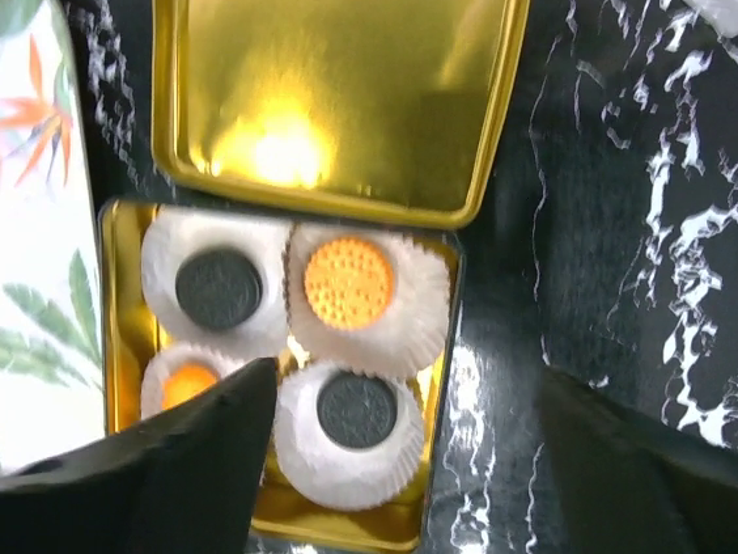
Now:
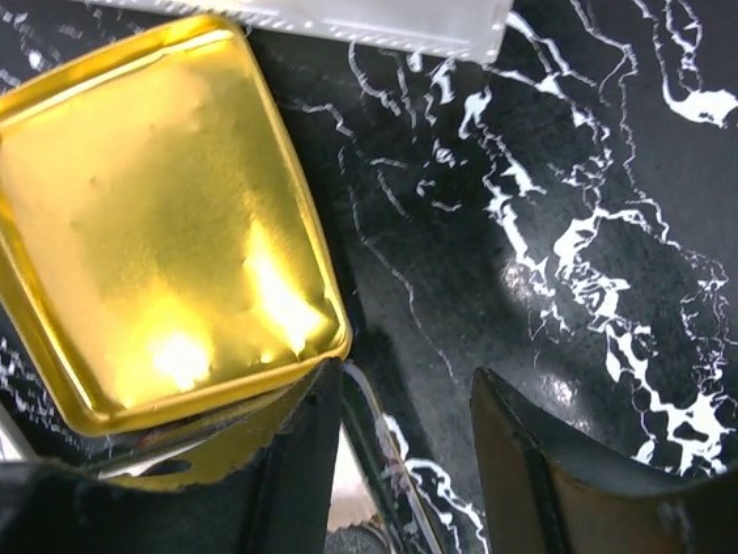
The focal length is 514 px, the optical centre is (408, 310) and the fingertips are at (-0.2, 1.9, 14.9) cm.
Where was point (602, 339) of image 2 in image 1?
[674, 322]
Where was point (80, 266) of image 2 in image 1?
[247, 6]
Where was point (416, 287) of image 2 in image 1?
[550, 198]
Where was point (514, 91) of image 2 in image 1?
[730, 73]
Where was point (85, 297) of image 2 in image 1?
[233, 38]
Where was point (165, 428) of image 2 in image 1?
[242, 206]
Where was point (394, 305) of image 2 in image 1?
[522, 204]
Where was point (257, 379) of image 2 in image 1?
[360, 205]
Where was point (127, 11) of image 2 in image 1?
out of view
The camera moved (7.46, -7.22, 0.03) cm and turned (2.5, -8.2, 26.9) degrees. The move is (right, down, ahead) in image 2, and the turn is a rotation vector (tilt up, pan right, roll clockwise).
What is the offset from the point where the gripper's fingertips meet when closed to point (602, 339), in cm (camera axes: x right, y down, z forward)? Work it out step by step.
Same point in image 1: (674, 322)
Lens distortion: small
With the camera's turn undone = (674, 322) rotated by (-2.5, 8.2, -26.9) degrees = (751, 196)
Disparity in x = 751 - 602 = 149 px
Pixels from centre = 751 - 408 = 343 px
Depth = (focal length * move right - pixels from centre * move ahead) / disparity = (514 * 7.46 - 343 * 0.03) / 149 = (3834.44 - 10.29) / 149 = 3824.15 / 149 = 25.7 cm
Right of the camera = (x - centre x) * depth / focal length = (602 - 408) * 25.7 / 514 = 9.7 cm
Down from the camera = (y - centre y) * depth / focal length = (339 - 310) * 25.7 / 514 = 1.4 cm
Offset = (right, down, depth) - fingertips = (9.7, 1.4, 25.7) - (-0.2, 1.9, 14.9) = (9.9, -0.5, 10.8) cm
Between the fingers? no
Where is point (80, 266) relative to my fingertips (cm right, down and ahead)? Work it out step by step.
Same point in image 1: (247, 6)
Lens distortion: small
With the camera's turn undone = (247, 6) rotated by (-2.5, 8.2, -26.9) degrees = (219, 130)
Disparity in x = 219 - 80 = 139 px
Pixels from centre = 219 - 408 = -189 px
Depth = (focal length * move right - pixels from centre * move ahead) / disparity = (514 * 7.46 - (-189) * 0.03) / 139 = (3834.44 - (-5.67)) / 139 = 3840.11 / 139 = 27.6 cm
Right of the camera ~ -17.8 cm
Down from the camera ~ -2.4 cm
Offset = (right, down, depth) - fingertips = (-17.8, -2.4, 27.6) - (-0.2, 1.9, 14.9) = (-17.6, -4.3, 12.7) cm
Between the fingers? no
